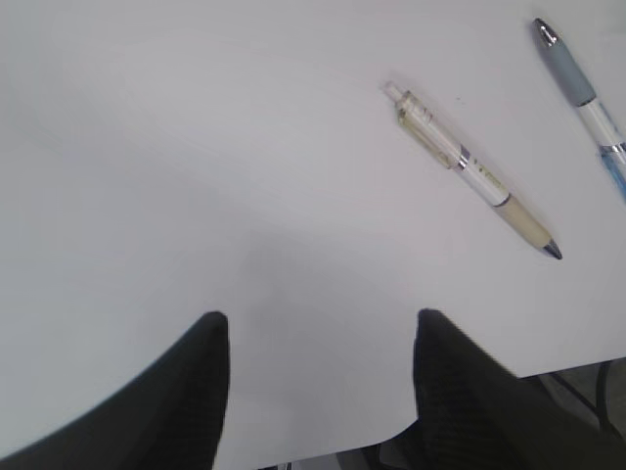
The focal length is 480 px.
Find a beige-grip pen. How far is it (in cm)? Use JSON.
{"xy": [416, 117], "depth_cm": 26.5}
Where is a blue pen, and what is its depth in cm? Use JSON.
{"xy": [570, 77], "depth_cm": 27.7}
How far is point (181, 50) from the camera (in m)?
0.248
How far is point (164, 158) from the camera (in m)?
0.254
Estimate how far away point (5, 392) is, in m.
0.258
